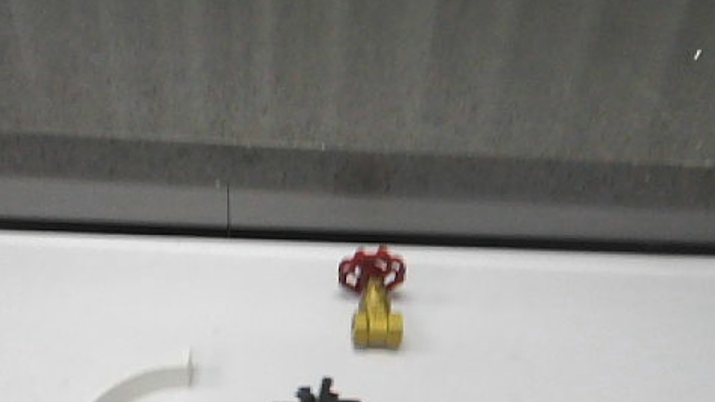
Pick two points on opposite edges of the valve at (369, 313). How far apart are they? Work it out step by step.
Real size ≈ 7.0 cm
Edges: (368, 347), (373, 252)
Apparent size = sqrt((373 - 368)^2 + (347 - 252)^2) = 95 px
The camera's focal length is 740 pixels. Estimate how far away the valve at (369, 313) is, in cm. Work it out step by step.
Depth = focal length * real size / apparent size = 740 * 7.0 / 95 = 54.5 cm
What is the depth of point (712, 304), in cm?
58.2
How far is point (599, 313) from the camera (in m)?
0.565
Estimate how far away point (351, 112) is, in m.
0.556
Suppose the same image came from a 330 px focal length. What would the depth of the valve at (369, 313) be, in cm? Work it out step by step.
Depth = focal length * real size / apparent size = 330 * 7.0 / 95 = 24.3 cm
